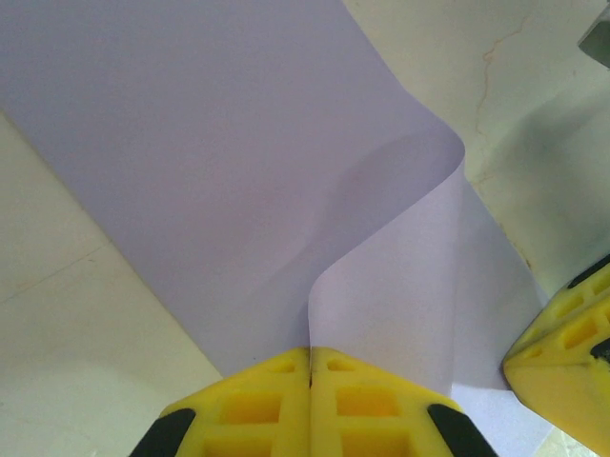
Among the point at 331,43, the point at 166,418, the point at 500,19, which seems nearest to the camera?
the point at 166,418

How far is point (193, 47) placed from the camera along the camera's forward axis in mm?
106

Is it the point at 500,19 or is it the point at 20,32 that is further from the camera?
the point at 500,19

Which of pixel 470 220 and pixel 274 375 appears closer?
pixel 274 375

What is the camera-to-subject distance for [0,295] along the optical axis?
8.7 cm

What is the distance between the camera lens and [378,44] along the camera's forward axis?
0.12 metres

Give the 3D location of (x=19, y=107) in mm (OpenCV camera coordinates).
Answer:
(-71, -30, 92)

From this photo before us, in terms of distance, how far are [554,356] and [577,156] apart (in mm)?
85

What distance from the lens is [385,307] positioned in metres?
0.11

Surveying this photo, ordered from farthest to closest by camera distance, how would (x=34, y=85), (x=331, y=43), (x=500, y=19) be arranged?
(x=500, y=19) > (x=331, y=43) > (x=34, y=85)

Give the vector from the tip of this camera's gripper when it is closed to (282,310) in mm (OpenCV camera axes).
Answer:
(-8, -12, 12)

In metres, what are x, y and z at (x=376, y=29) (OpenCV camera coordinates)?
(0.024, -0.066, 0.124)

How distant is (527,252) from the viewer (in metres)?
0.13

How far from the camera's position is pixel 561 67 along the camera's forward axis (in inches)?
5.78

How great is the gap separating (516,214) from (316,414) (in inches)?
4.23

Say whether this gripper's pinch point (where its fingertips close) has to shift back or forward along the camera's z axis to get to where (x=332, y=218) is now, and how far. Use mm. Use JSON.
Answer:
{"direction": "forward", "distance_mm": 19}

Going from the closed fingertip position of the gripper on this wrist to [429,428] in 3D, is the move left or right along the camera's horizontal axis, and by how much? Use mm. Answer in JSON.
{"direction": "right", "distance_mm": 18}

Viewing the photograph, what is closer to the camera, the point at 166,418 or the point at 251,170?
the point at 166,418

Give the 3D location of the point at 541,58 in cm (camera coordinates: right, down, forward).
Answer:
(9.2, -6.6, 14.4)

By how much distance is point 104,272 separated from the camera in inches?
3.68

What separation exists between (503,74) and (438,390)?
0.12 m

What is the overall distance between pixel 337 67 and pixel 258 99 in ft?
0.09

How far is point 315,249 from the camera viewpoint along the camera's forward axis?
11.0 cm

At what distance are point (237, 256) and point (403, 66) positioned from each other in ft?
0.28

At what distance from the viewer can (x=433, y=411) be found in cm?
6.2

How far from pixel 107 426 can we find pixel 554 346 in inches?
4.77

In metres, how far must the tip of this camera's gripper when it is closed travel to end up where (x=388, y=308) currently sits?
0.03
